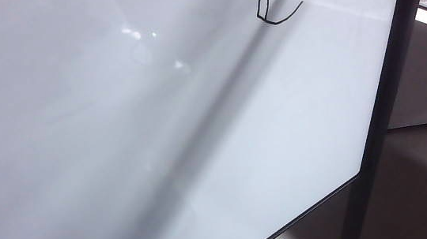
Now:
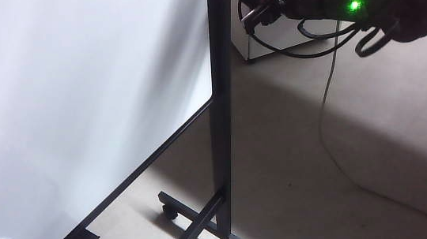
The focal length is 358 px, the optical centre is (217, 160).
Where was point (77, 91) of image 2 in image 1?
[272, 165]
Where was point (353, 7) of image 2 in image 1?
out of view
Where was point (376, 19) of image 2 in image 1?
out of view
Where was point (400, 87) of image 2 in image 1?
out of view
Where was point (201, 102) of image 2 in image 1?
[348, 177]
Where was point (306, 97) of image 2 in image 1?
out of view
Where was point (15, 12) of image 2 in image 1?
[257, 118]
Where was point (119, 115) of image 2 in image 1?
[290, 182]
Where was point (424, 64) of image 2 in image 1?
out of view
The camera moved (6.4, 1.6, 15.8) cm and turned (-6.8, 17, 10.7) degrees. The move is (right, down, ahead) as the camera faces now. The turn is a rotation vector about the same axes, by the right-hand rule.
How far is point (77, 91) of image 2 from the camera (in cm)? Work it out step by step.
Match in image 1: (272, 165)
Lens distortion: small
With the camera's turn undone = (272, 165) rotated by (6.8, -17, -10.7) degrees = (161, 122)
Disparity in x = 161 − 77 = 84 px
Pixels from centre = 161 − 217 = -56 px
Depth = (focal length × move right − pixels from centre × move ahead) / disparity = (358 × 6.4 − (-56) × 15.8) / 84 = (2291.2 − (-884.8)) / 84 = 3176 / 84 = 37.8 cm
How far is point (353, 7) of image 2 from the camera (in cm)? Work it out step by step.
Match in image 1: out of view, so can't triangulate
Estimated depth ≈ 38.3 cm
